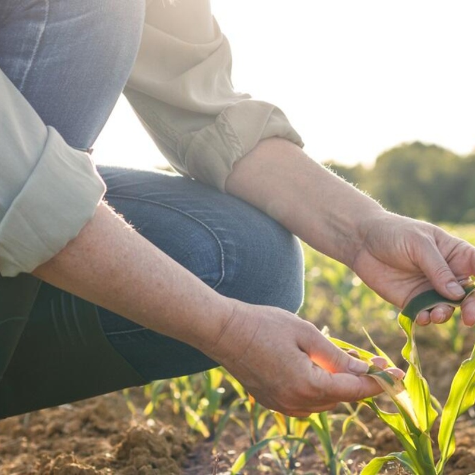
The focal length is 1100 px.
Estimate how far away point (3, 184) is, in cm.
89.8
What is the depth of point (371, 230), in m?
1.238
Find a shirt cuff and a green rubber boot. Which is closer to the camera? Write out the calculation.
Shirt cuff: at (46, 209), depth ≈ 89.2 cm
Green rubber boot: at (22, 389), depth ≈ 124.9 cm
Compare the depths: 89.2 < 124.9
Answer: shirt cuff
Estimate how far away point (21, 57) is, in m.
1.049
